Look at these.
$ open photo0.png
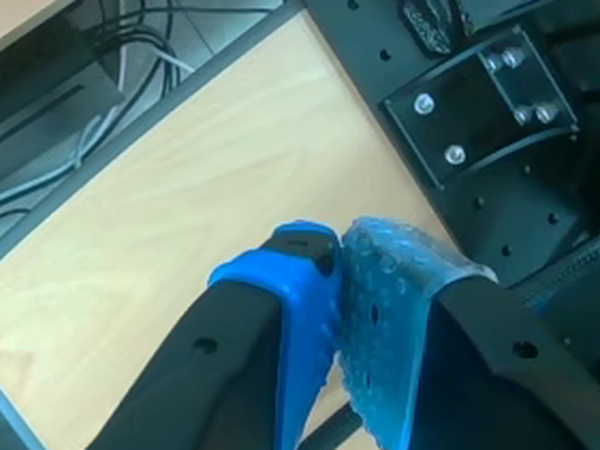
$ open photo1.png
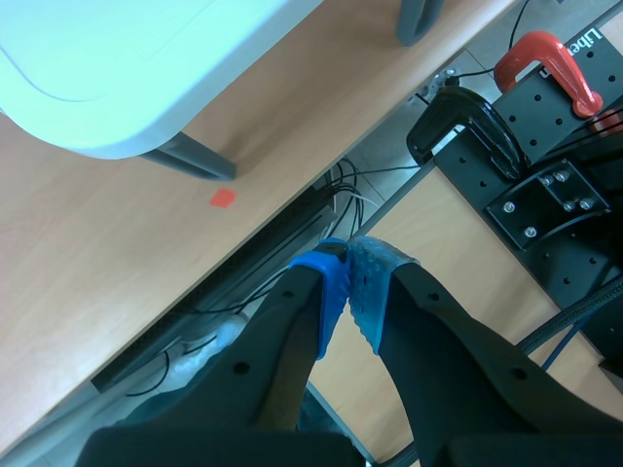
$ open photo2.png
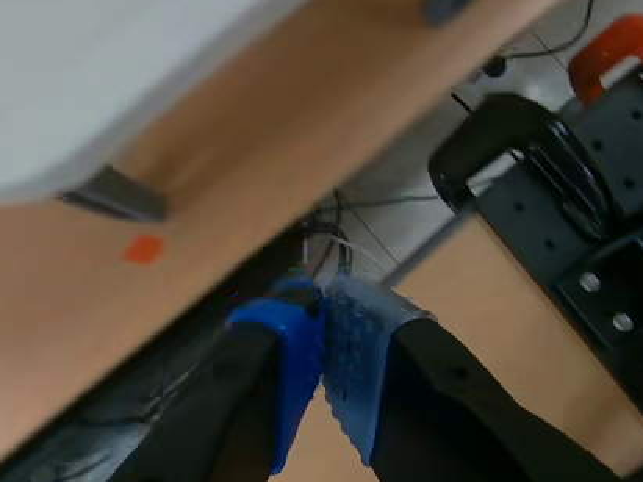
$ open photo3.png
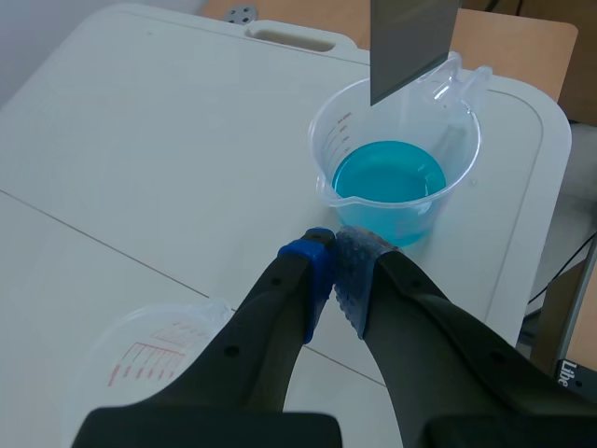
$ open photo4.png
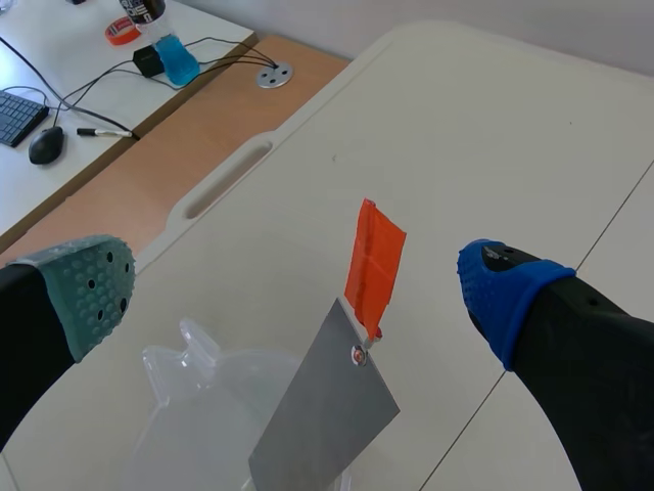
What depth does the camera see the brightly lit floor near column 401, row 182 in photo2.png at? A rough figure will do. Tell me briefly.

Roughly 1060 millimetres.

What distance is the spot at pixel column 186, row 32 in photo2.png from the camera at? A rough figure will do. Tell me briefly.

The depth is 198 millimetres.

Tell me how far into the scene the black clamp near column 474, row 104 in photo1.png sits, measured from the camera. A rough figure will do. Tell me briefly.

It's about 335 millimetres away.

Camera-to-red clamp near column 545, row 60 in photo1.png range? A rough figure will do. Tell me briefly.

Roughly 348 millimetres from the viewpoint.

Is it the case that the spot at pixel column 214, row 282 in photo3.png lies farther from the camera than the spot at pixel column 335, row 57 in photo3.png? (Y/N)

N.

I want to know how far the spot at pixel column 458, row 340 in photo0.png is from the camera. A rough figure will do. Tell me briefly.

Depth: 98 millimetres.

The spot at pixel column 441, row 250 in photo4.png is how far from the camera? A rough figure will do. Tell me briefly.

Looks like 288 millimetres.

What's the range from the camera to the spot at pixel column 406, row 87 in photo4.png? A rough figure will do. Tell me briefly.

Depth: 378 millimetres.

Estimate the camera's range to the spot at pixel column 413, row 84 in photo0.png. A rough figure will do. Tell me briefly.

Depth: 418 millimetres.

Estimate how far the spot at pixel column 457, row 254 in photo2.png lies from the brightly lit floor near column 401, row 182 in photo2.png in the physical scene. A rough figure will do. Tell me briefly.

It's about 671 millimetres.

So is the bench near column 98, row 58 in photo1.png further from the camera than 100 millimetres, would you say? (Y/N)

Y.

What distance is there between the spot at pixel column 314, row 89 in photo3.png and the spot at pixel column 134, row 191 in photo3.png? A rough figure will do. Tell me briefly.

~196 millimetres

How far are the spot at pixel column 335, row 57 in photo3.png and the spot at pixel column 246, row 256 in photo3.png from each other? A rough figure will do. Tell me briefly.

About 223 millimetres, straight-line.

